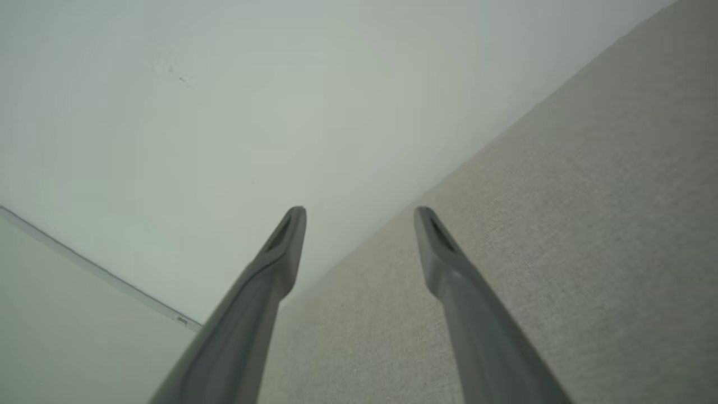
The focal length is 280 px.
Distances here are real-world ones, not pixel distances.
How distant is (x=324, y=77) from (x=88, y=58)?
0.534m

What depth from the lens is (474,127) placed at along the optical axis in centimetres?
56.5

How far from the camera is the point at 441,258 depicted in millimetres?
81

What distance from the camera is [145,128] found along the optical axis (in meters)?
0.646

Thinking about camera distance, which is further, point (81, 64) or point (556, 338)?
point (81, 64)

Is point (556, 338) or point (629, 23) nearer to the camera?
point (556, 338)

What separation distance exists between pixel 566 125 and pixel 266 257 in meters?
0.357

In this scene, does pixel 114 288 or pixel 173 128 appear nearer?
pixel 173 128

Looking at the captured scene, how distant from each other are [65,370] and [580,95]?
4.316ft

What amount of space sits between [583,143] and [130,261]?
3.963ft

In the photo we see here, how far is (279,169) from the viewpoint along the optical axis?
662mm

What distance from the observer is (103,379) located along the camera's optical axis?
0.764 meters

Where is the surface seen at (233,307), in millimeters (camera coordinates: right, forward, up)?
(-31, 67, -27)

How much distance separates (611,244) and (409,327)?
189 mm

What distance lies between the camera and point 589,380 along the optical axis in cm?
15.2

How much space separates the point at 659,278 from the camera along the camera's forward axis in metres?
0.155

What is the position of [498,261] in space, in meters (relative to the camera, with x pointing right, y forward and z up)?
(0.131, 0.250, -0.057)

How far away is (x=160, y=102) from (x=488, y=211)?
71.0cm

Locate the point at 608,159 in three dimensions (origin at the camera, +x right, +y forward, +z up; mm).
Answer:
(220, 231, 35)

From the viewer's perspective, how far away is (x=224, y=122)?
0.618 meters

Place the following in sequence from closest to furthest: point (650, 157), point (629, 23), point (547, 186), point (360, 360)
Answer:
point (650, 157)
point (547, 186)
point (360, 360)
point (629, 23)

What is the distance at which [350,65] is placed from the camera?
0.531 m

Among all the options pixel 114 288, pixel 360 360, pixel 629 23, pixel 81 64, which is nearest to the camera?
pixel 360 360
